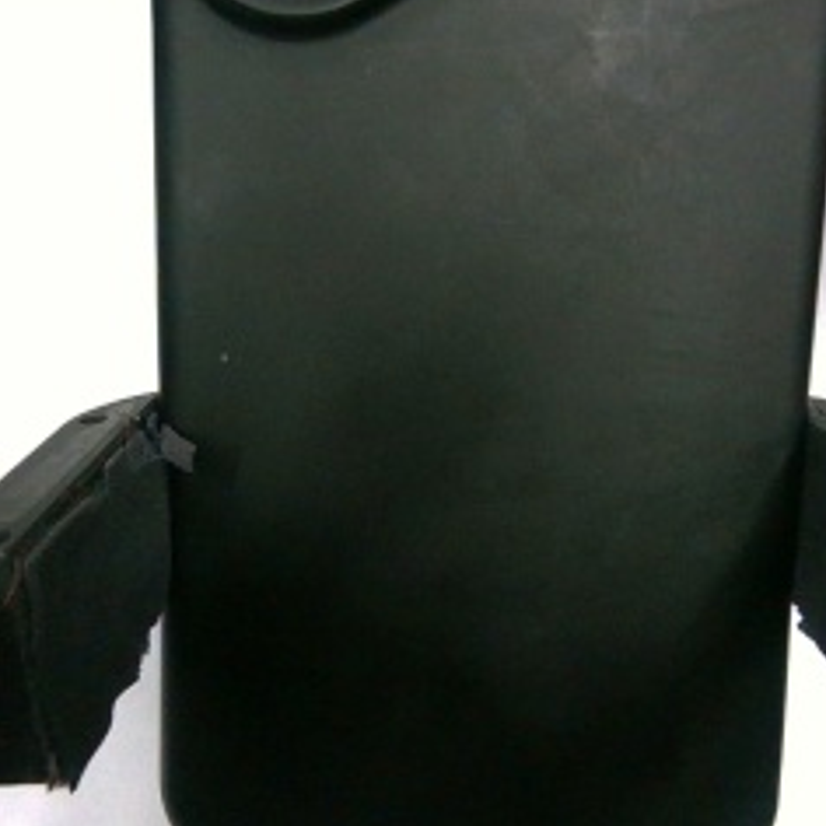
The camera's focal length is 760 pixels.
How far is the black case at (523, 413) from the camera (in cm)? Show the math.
Actual size ≈ 7.6 cm
Edge pixels: (169, 413), (803, 413)
Apparent size = 803 - 169 = 634 px
Distance = focal length × actual size / apparent size = 760 × 7.6 / 634 = 9.1 cm
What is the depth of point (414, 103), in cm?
8.7
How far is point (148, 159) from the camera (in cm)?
22.6
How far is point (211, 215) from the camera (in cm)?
9.0
